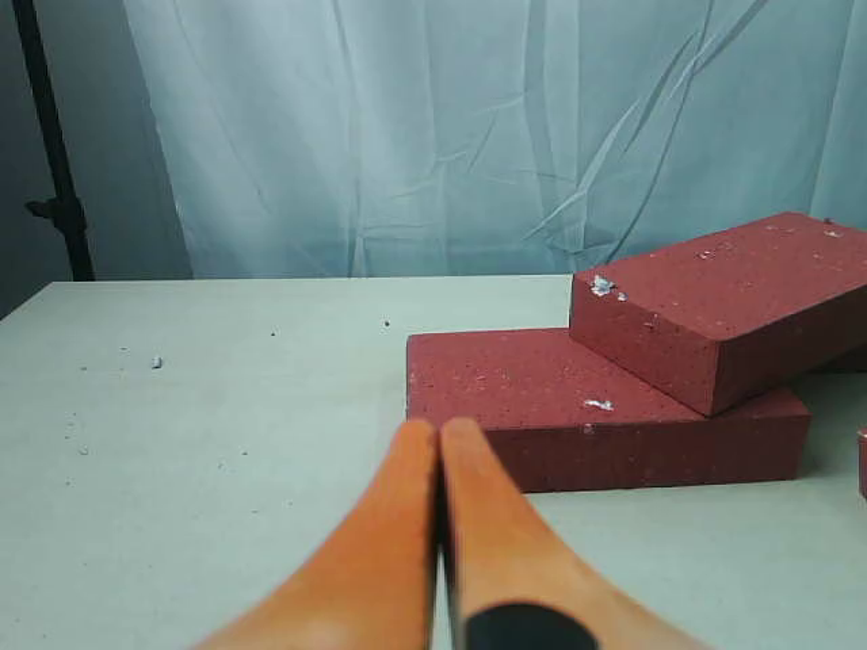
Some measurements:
Is the leaning brick at pixel (732, 305) more than 220 mm distant from the gripper fingertips along a straight line? True or false?
Answer:
True.
Which way along the image's horizontal axis does the leaning brick at pixel (732, 305) need to go to meet the flat brick at pixel (542, 393)? Reply with left or right.
Answer:
Left.
If we drive the gripper forward 100 mm, do the fingertips stop short of the point where they'd be even with the flat brick at pixel (542, 393)? True or false?
Answer:
True.
